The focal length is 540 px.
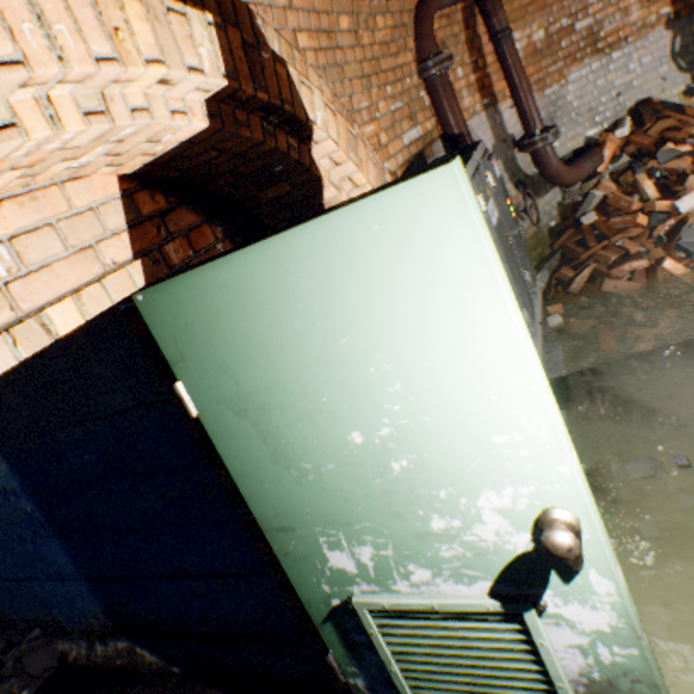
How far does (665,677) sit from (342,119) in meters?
2.63

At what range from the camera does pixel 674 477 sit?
3.32 m

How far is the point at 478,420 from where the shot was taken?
149 centimetres

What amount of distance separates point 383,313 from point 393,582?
38.2 inches

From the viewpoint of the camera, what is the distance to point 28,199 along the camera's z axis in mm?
1355

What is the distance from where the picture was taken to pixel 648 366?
406 cm

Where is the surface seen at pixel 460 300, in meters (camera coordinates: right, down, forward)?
(0.27, -0.12, 1.34)

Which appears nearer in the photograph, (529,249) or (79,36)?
(79,36)

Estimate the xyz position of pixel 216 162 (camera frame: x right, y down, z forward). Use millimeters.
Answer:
(-453, -641, 1793)

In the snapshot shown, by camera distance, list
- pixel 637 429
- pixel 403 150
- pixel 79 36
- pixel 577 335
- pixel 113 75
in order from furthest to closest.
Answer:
pixel 577 335 > pixel 403 150 > pixel 637 429 > pixel 113 75 > pixel 79 36

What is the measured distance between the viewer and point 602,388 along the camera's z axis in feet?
12.8

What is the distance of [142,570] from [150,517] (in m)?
0.45

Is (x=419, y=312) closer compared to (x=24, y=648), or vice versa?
(x=419, y=312)

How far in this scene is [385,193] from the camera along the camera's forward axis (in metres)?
1.27

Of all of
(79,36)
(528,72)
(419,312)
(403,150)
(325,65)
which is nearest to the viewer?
(79,36)

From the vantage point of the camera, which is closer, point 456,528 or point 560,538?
point 560,538

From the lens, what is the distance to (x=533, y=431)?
145cm

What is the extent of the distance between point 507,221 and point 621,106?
3515 mm

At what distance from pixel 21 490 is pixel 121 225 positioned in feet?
7.21

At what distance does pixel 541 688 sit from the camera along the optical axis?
1859 mm

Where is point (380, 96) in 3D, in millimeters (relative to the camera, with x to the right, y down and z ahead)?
(223, -1745, 3656)

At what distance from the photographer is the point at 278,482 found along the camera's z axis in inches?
72.8

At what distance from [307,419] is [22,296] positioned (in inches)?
33.9
